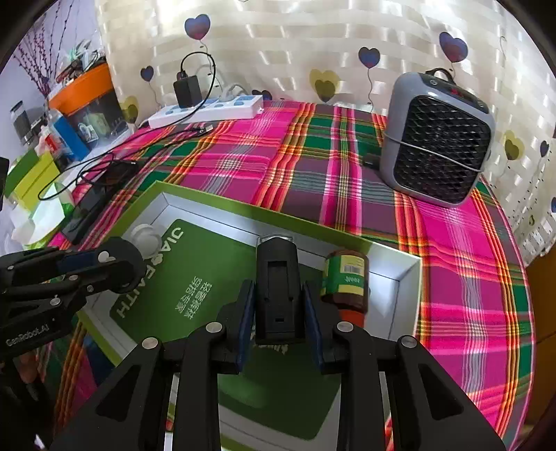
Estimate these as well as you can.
### At what distance from the camera does the black block at column 277, row 291 appear in centimeters?
11.3 centimetres

### Which is further into the scene, point column 340, row 150 or the brown bottle at column 345, row 281?
point column 340, row 150

### Quick one: depth of the open green box at column 399, row 267 in centimeters?
13.2 centimetres

### How far away does point column 392, row 296 sit from the point where this was shot in centimeters?
13.6 centimetres

